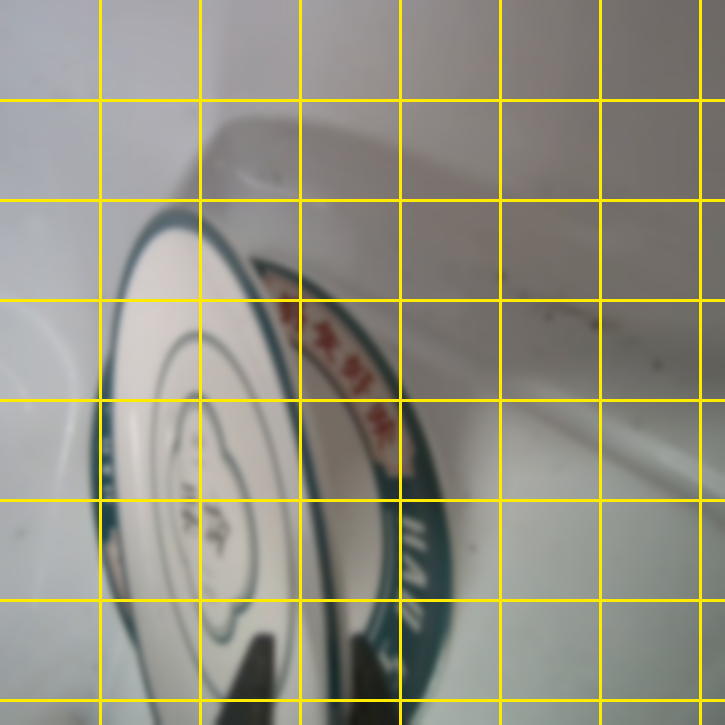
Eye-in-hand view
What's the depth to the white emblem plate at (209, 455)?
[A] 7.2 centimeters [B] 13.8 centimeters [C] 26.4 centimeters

B

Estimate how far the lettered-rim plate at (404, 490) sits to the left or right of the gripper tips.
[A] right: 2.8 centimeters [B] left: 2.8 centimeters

A

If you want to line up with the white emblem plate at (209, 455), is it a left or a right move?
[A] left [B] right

A

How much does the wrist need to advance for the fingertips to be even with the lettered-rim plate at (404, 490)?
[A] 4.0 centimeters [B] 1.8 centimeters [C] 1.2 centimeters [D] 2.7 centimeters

A

